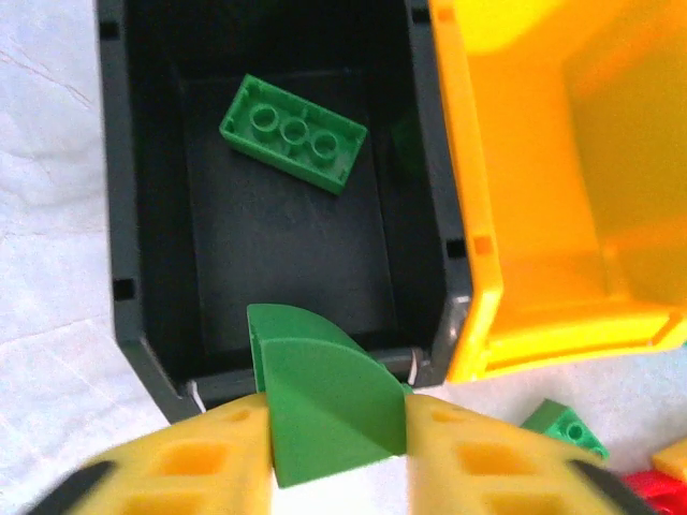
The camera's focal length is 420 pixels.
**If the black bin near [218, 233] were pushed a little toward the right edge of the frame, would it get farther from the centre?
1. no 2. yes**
1

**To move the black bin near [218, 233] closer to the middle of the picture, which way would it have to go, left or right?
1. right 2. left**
1

